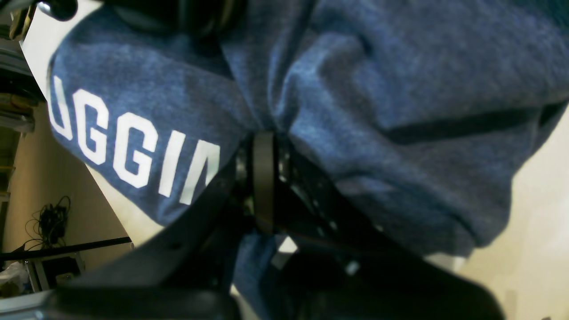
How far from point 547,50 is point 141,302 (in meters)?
0.13

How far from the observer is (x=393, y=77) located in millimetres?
91

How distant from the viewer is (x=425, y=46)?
0.289 feet

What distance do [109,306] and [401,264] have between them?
55 mm

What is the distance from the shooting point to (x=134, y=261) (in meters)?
0.05

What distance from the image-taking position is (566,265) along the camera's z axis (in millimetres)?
80

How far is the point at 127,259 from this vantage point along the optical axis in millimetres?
52

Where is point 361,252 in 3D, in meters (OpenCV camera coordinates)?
(0.017, 0.021, 0.055)

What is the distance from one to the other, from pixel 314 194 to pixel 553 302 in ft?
0.30

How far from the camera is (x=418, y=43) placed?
89 millimetres

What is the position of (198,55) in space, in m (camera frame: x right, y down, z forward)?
(-0.044, -0.053, 0.124)

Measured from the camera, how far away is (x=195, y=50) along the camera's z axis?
0.12 metres

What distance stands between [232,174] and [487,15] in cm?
10.3

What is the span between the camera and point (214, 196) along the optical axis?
0.07 m

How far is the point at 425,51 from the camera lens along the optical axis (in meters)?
0.09

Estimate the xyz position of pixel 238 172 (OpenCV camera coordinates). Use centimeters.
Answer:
(-1.6, 0.4, 8.6)
